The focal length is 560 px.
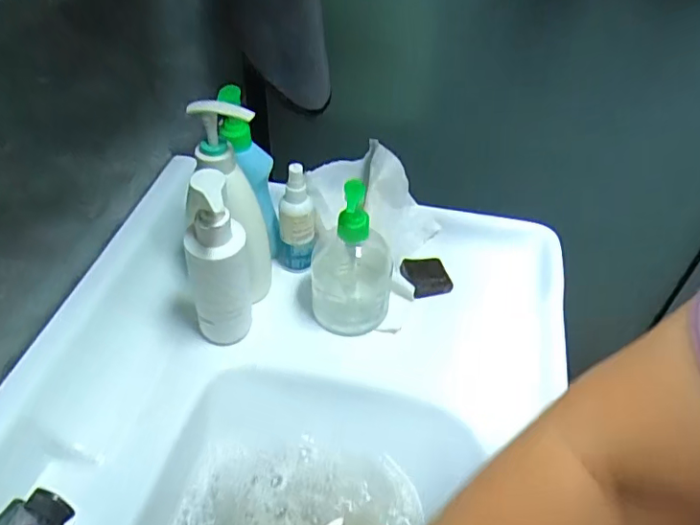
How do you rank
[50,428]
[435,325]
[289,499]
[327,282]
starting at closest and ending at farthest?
1. [50,428]
2. [289,499]
3. [327,282]
4. [435,325]

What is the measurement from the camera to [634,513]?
0.269 metres

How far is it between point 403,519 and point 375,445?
0.072m

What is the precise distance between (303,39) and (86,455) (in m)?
0.471

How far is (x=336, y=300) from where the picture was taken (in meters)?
0.579

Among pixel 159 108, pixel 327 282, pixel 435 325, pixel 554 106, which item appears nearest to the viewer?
pixel 327 282

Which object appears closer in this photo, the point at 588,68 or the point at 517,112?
the point at 588,68

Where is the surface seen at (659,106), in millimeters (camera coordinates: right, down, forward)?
(483, -243, 869)

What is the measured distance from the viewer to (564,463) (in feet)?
0.891

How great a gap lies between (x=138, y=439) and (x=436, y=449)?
283 millimetres

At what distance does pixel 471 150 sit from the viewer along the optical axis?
123.8cm

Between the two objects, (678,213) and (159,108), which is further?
(678,213)

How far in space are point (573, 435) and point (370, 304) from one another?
328 millimetres

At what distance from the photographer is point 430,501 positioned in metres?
0.531

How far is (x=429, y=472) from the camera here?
1.767ft

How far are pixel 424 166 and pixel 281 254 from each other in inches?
27.61

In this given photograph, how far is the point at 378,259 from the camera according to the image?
58.9 cm

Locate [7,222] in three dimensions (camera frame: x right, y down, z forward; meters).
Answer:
(-0.275, -0.032, 0.447)

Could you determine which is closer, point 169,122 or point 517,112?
point 169,122

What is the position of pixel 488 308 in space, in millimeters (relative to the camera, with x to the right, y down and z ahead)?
(187, 61, 750)

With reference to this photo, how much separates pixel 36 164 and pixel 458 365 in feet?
1.901

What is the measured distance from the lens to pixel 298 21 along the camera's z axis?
603 mm

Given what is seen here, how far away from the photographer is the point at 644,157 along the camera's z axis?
1074 mm
